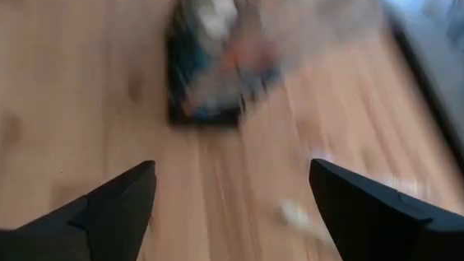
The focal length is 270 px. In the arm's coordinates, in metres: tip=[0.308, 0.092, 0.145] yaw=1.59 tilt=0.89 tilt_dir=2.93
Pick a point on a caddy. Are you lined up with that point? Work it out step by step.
Caddy: at (207, 66)
Going straight down, the gripper lands at: (176, 223)
Gap right in the image ≈ 0.003 m
Gap up in the image ≈ 0.109 m
Image right, in the arm's axes = (cos(yaw), sin(yaw)) = (cos(1.59), sin(1.59)) = (-0.019, 1.000)
Image up, in the arm's axes = (-sin(yaw), cos(yaw)) = (-1.000, -0.019)
Move = gap right * image right + gap up * image up = 0.003 * (-0.019, 1.000) + 0.109 * (-1.000, -0.019) = (-0.109, 0.001) m
Goal = tip + move = (0.308, 0.092) + (-0.109, 0.001) = (0.199, 0.093) m
Distance to move = sqrt((-0.109)^2 + 0.001^2) = 0.109 m
Lined up (within 0.02 m)? 0.109 >= 0.02, so no
